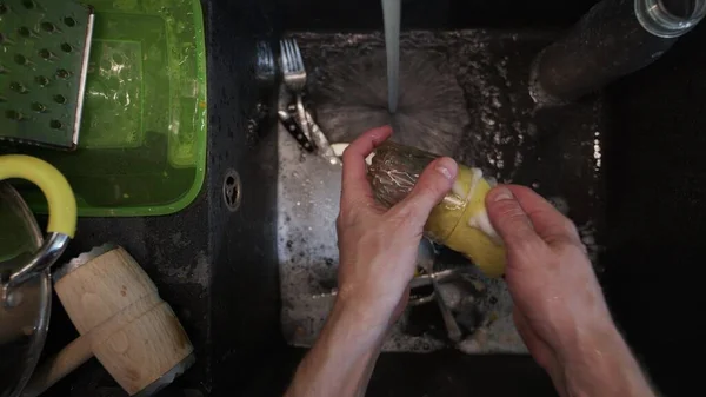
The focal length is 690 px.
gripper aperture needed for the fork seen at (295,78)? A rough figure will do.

24 millimeters.

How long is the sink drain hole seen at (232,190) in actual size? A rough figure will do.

40 millimeters.

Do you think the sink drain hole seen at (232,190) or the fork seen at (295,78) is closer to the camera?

The sink drain hole.

